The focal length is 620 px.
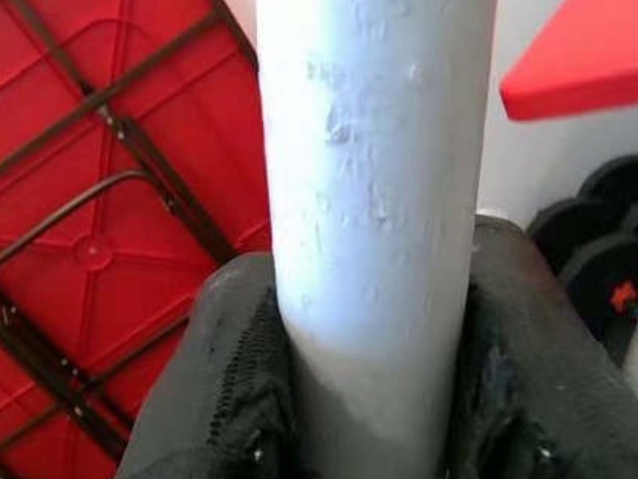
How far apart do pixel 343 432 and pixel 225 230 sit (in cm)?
98.4

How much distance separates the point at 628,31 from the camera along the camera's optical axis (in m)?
0.416

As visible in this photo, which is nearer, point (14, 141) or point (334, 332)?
point (334, 332)

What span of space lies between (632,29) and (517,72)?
0.080 meters

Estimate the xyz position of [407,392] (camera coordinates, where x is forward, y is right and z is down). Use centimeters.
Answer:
(6.9, 1.0, 1.7)

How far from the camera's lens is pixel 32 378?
999 mm

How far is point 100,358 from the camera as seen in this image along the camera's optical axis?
1.060m

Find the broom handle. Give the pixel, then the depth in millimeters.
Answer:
[372,184], 60 millimeters

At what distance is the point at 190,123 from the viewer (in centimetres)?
97.1

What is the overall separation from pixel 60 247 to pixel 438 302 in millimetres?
1011

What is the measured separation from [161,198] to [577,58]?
71.2 cm

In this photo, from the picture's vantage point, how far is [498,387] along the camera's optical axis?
0.063 metres

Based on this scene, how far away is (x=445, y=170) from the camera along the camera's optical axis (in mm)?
61

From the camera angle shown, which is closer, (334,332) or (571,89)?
(334,332)

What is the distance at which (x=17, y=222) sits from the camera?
954mm

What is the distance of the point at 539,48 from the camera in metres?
0.475

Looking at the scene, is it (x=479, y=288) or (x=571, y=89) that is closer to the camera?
(x=479, y=288)

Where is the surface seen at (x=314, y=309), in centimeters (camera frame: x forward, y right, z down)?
(6.6, -0.1, 0.7)
